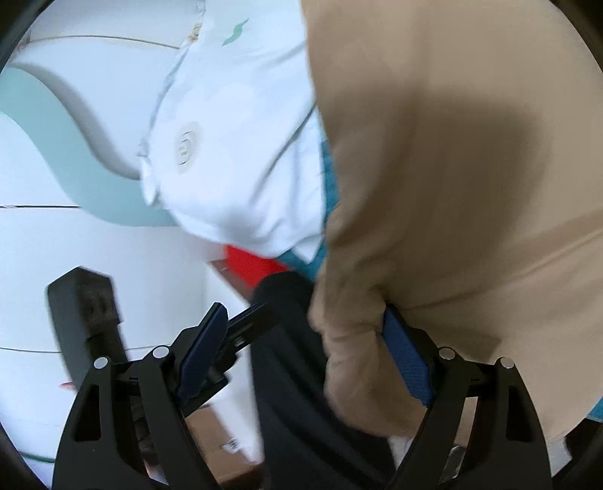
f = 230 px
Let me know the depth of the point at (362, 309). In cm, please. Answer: 9.4 cm or so.
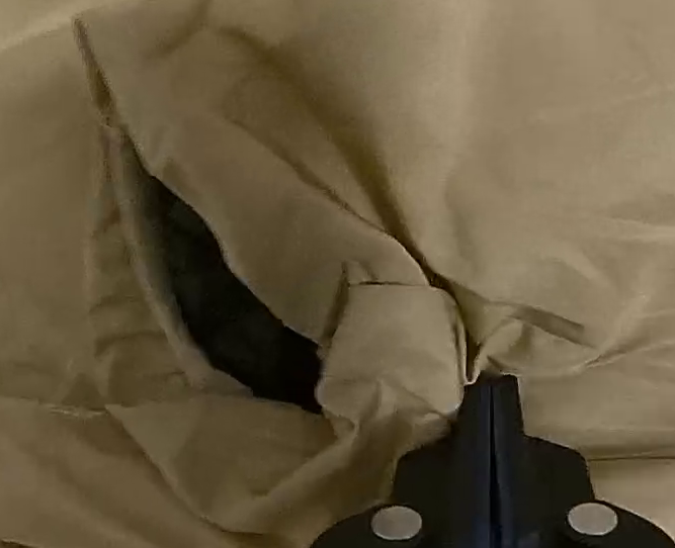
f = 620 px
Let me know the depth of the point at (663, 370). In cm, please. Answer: 11.4 cm or so.
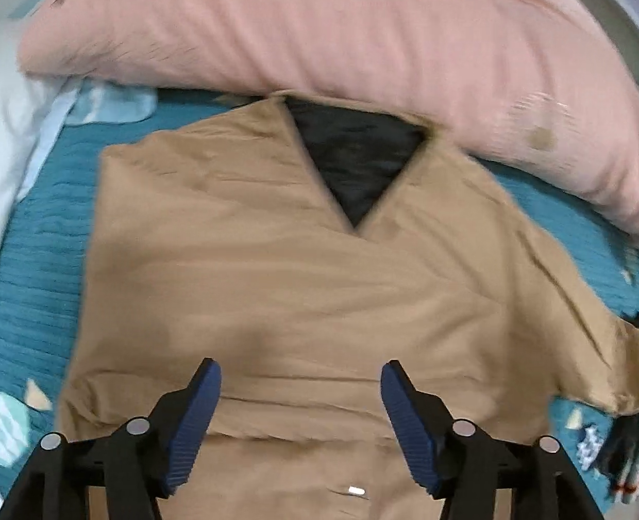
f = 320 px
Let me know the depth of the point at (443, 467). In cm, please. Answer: 6.0 cm or so.
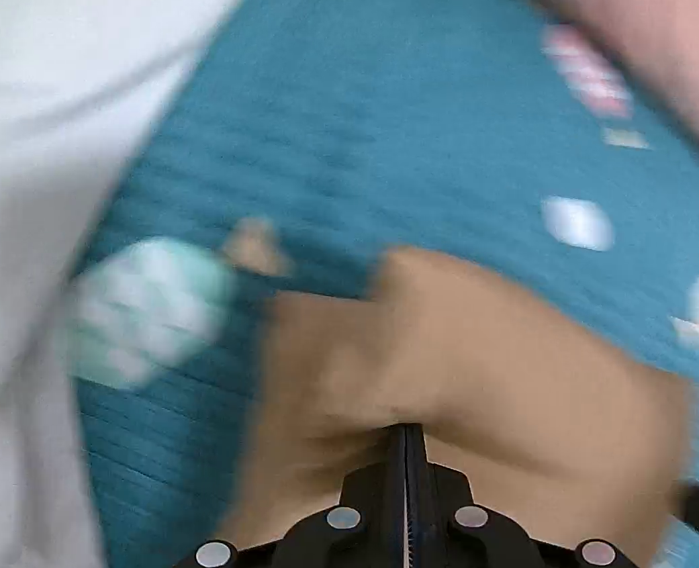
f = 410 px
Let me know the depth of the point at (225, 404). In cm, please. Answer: 19.8 cm or so.
